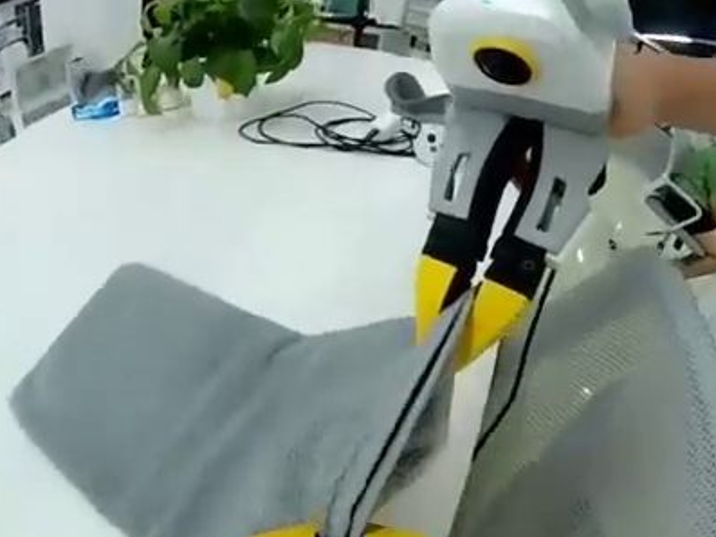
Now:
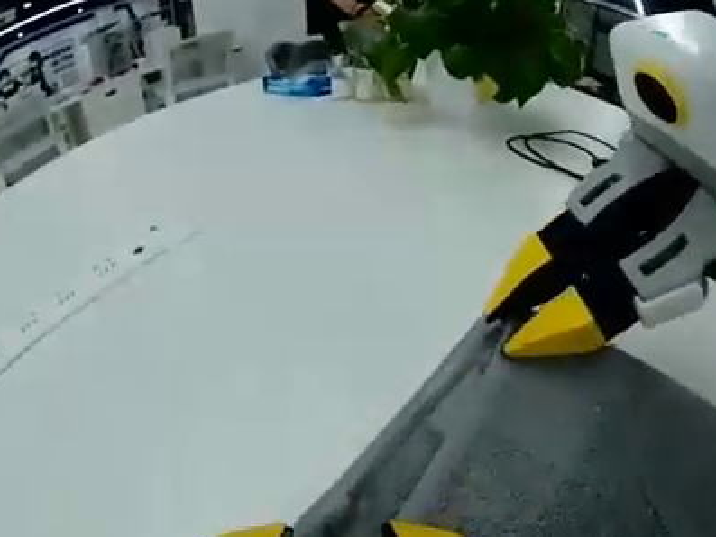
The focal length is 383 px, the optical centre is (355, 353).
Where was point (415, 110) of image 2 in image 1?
[180, 115]
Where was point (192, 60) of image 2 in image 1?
[39, 74]
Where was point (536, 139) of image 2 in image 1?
[272, 119]
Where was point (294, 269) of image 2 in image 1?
[51, 272]
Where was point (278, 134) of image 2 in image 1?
[69, 165]
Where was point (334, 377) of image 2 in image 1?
[58, 327]
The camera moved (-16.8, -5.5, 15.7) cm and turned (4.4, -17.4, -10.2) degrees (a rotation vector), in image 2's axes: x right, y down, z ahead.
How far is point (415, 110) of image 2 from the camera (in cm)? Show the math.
Same point in image 1: (180, 115)
Lens distortion: too large to triangulate
Estimated depth: about 55.1 cm
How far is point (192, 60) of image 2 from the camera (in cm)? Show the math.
Same point in image 1: (39, 74)
Lens distortion: too large to triangulate
Estimated depth: about 179.0 cm
